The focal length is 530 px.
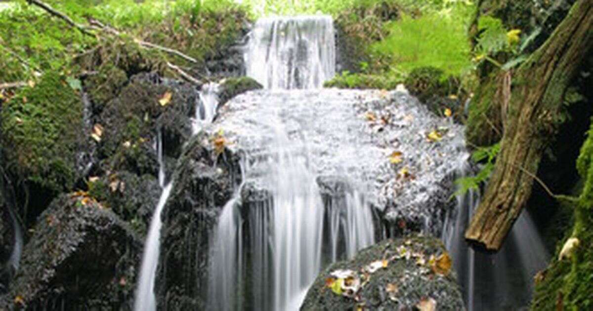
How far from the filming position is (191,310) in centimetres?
502

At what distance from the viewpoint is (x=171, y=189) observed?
5.62 m

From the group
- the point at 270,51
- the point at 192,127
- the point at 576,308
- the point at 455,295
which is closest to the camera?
the point at 576,308

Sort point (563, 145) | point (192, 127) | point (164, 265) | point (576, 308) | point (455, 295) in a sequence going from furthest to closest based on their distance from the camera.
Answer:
point (192, 127) → point (164, 265) → point (563, 145) → point (455, 295) → point (576, 308)

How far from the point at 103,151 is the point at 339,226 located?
333 cm

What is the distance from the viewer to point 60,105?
6.52 m

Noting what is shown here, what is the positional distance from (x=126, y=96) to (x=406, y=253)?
4.69 metres

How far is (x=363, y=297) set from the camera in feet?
11.9

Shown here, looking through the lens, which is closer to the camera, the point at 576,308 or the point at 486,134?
the point at 576,308

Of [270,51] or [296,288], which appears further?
[270,51]

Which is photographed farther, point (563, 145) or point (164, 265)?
point (164, 265)

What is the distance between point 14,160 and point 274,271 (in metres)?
3.09

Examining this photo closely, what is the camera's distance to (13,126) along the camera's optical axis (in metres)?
5.93

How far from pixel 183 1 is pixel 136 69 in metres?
3.53

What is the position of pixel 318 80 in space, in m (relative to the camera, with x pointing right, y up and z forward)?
(0.40, 1.38, 9.78)

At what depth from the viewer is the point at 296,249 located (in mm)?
4984

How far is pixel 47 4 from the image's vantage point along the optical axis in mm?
7328

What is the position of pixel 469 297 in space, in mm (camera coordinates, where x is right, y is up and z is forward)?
(1525, -1256, 4684)

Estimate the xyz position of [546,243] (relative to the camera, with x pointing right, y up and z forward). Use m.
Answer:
(2.13, -0.75, 4.53)

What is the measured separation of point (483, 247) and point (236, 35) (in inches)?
327

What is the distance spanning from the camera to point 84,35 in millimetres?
8062

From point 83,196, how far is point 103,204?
0.40 metres

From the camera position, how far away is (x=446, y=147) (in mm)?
5441
